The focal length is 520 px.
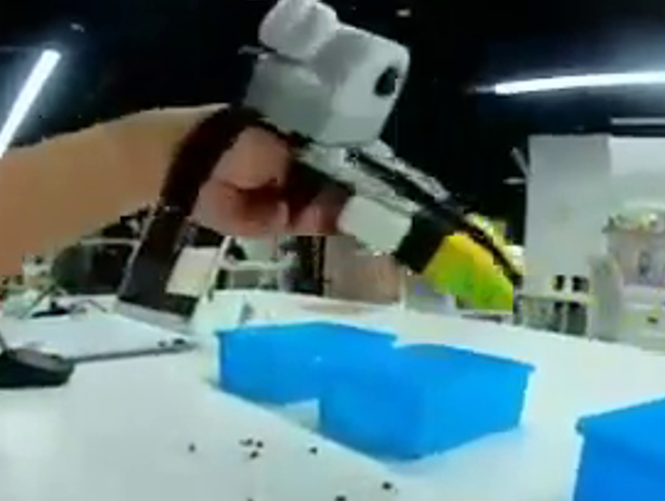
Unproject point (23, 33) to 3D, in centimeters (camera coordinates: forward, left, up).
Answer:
(334.2, 239.5, 186.6)

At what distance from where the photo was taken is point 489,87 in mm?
4038

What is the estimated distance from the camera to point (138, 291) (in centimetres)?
87.4

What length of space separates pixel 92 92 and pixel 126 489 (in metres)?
5.115

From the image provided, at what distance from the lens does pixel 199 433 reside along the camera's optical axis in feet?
1.209

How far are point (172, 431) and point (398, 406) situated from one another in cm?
17.6

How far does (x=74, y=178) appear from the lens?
27.0 centimetres

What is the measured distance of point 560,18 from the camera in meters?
2.936

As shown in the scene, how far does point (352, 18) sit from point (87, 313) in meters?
3.133

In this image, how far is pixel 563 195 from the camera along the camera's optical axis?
4805 millimetres

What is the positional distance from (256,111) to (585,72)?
4.007 m

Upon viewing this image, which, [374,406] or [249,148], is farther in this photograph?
[374,406]

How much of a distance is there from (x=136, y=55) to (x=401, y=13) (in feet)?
7.263

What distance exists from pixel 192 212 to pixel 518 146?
5247 millimetres

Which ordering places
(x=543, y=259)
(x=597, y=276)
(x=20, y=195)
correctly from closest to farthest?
(x=20, y=195) → (x=597, y=276) → (x=543, y=259)

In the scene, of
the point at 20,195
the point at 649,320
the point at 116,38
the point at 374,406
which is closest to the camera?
the point at 20,195

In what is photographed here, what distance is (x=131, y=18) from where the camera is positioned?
11.205 ft

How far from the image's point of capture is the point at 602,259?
7.204 feet

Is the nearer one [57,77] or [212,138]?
[212,138]

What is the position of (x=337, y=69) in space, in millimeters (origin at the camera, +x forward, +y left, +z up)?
(267, -3, 98)

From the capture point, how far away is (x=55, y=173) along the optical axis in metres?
0.266

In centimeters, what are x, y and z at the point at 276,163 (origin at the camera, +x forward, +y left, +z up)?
(27.6, 3.0, 4.7)
